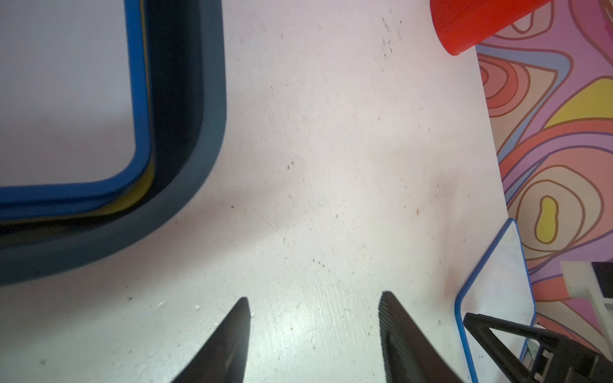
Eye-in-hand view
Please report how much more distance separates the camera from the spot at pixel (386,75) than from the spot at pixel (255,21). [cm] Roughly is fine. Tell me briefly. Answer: Roughly 9 cm.
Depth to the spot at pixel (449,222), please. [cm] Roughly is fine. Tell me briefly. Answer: The depth is 31 cm.
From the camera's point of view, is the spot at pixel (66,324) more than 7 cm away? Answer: Yes
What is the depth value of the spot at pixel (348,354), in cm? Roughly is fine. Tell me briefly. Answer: It's about 19 cm away.
